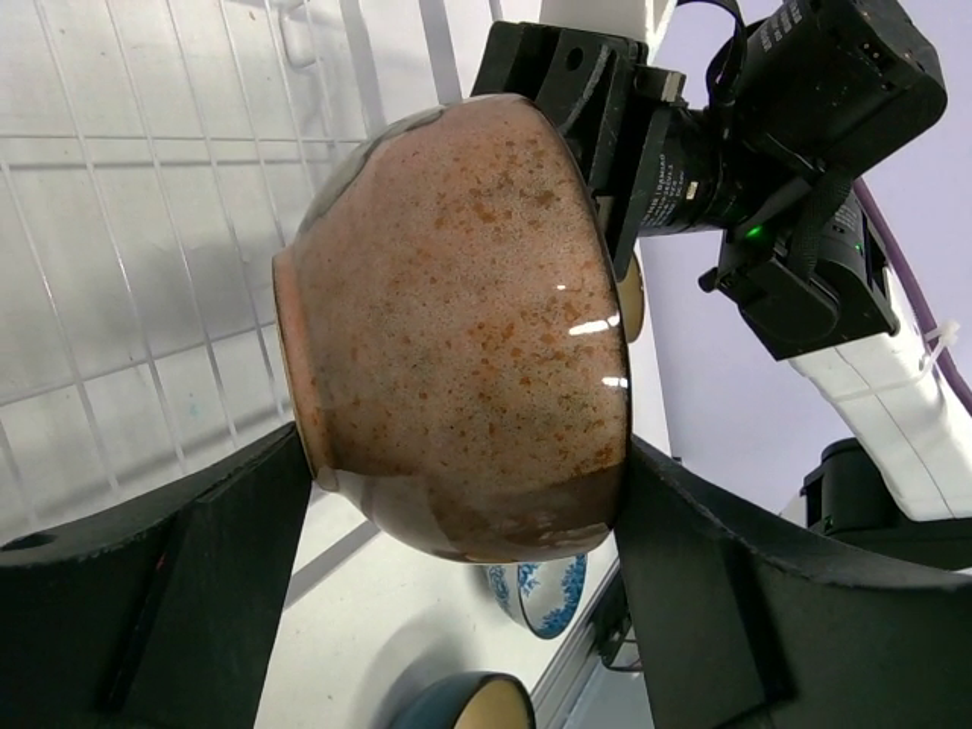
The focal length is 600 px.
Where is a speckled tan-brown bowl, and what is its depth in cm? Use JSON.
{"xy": [453, 334], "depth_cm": 11.4}
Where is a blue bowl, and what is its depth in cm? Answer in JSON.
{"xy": [508, 699], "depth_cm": 40.4}
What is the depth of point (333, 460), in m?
0.131
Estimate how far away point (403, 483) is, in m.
0.125
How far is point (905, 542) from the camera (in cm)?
38.7
